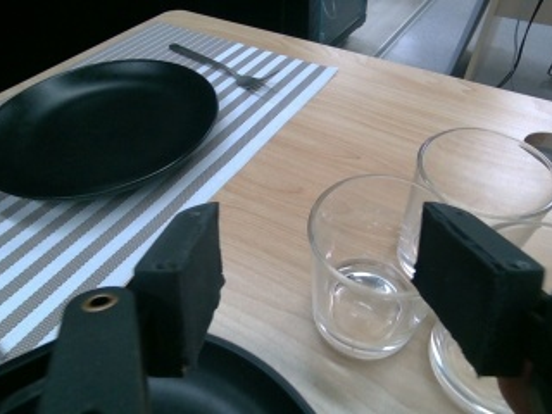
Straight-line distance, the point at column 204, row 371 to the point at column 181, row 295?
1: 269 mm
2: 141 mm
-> 2
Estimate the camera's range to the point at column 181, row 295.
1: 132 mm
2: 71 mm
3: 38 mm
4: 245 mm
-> 2
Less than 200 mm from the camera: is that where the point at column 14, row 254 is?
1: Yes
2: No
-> 2
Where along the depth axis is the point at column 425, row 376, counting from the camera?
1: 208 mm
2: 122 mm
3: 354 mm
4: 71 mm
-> 1
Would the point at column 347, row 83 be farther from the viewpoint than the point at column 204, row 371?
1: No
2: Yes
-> 2
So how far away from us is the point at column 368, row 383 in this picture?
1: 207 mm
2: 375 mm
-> 1
